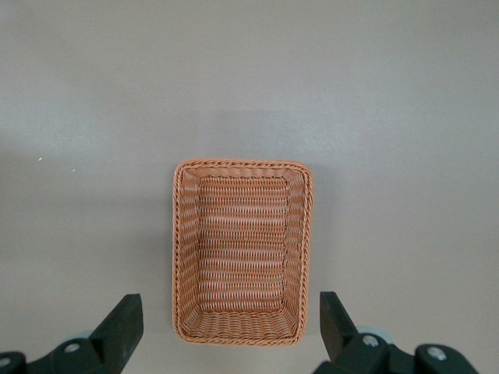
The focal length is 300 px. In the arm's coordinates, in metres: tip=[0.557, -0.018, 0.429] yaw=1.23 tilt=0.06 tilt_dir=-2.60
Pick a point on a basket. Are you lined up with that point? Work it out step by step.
Basket: pixel (243, 210)
Where the gripper would land: (254, 202)
Offset right in the picture: about -0.021 m
Offset up in the picture: about -0.016 m
Picture right, in the arm's axes = (cos(yaw), sin(yaw)) = (cos(1.23), sin(1.23)) = (0.334, 0.942)
Picture up, in the arm's axes = (-sin(yaw), cos(yaw)) = (-0.942, 0.334)
Move = offset right * picture right + offset up * picture up = -0.021 * (0.334, 0.942) + (-0.016) * (-0.942, 0.334) = (0.008, -0.025) m
Target = tip + move = (0.557, -0.018) + (0.008, -0.025) = (0.565, -0.043) m
Length of the move = sqrt(0.008^2 + (-0.025)^2) = 0.026 m
Lined up (within 0.02 m)? 0.026 >= 0.02, so no
